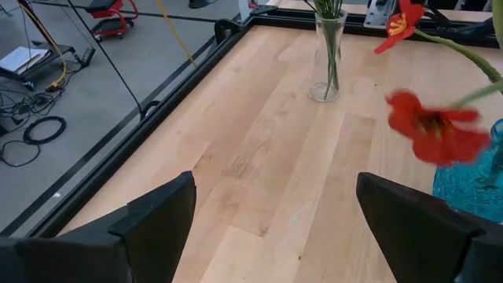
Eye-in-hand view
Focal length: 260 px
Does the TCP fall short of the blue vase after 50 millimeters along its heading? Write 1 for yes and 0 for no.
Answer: 1
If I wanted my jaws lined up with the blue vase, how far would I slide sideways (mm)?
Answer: right by 191 millimeters
